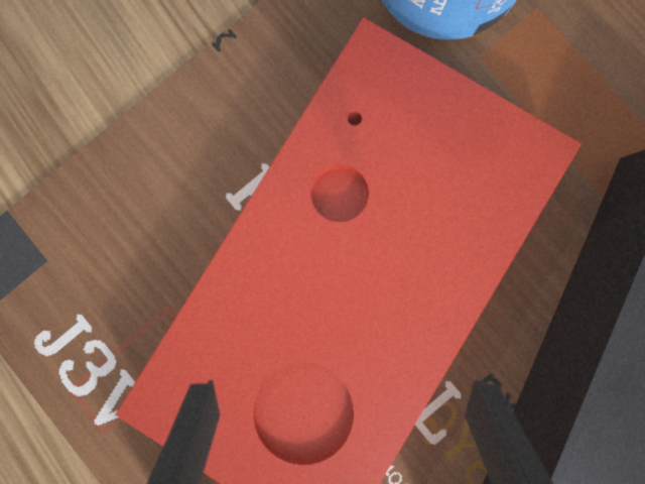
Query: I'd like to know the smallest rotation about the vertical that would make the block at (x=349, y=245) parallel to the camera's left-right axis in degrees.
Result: 58
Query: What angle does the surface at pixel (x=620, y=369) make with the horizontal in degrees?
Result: 0
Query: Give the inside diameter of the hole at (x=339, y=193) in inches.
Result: 1
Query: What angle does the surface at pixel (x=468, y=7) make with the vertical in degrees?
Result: 0
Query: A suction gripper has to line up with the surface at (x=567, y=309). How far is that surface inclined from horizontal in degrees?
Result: 90
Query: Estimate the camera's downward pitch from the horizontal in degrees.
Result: 87
